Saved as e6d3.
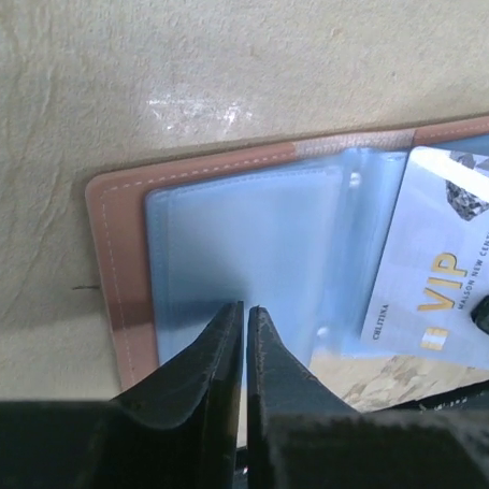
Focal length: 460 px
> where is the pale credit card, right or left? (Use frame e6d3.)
Right
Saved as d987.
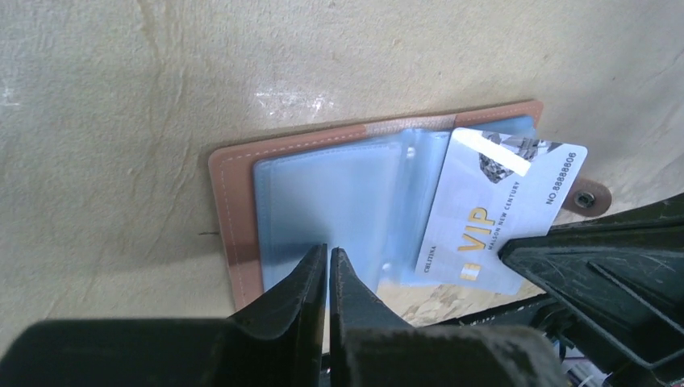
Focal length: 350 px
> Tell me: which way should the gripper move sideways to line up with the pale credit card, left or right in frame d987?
Right
